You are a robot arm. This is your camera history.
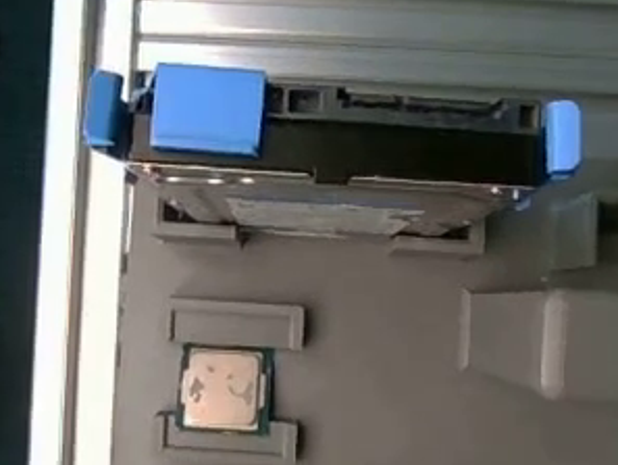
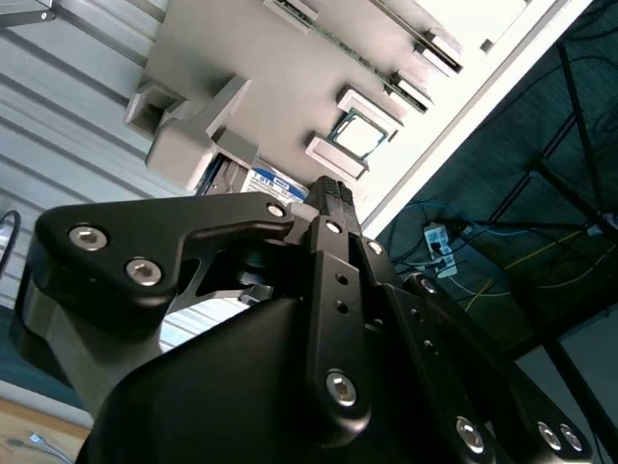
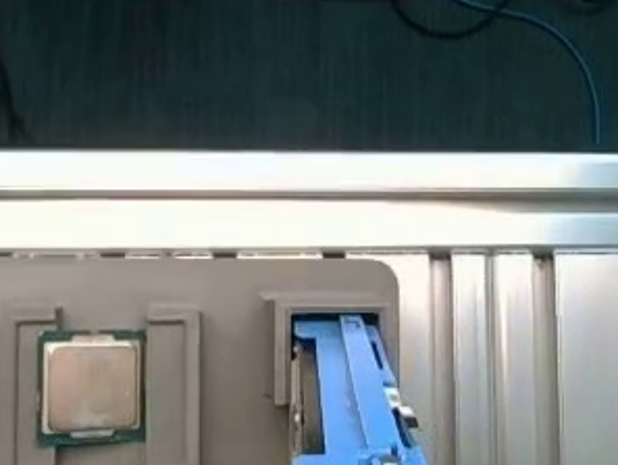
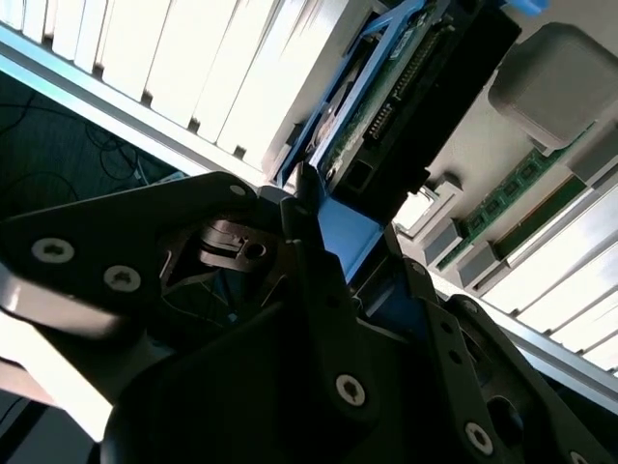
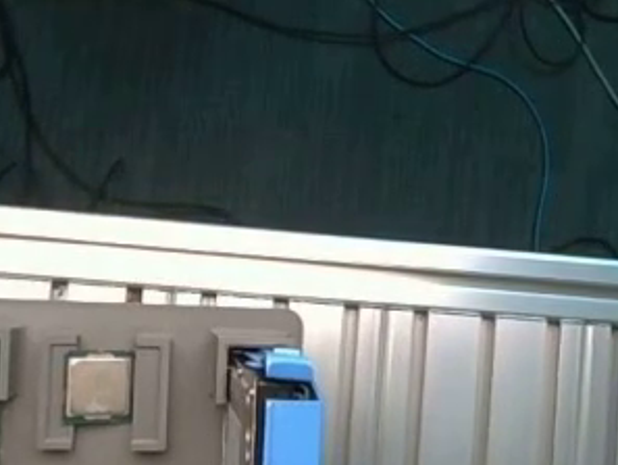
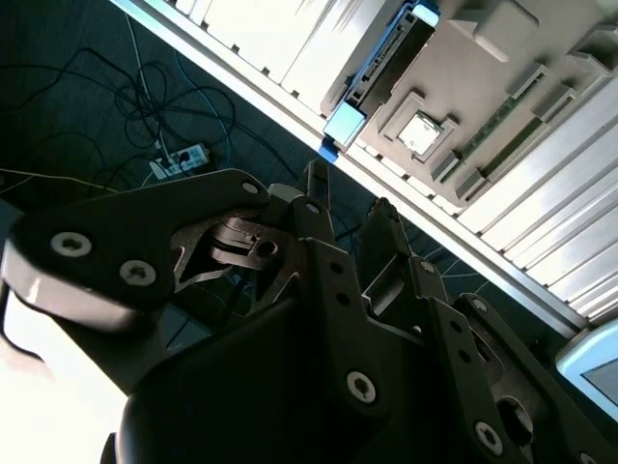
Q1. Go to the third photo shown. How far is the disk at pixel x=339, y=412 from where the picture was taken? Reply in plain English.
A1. It's roughly 0.170 m from the lens.

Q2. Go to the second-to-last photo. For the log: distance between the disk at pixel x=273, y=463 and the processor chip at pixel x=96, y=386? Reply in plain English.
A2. ~0.163 m

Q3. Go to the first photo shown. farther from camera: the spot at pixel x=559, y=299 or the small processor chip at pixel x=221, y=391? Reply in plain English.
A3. The small processor chip at pixel x=221, y=391.

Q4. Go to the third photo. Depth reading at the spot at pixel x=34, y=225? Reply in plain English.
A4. I'd say 0.294 m.

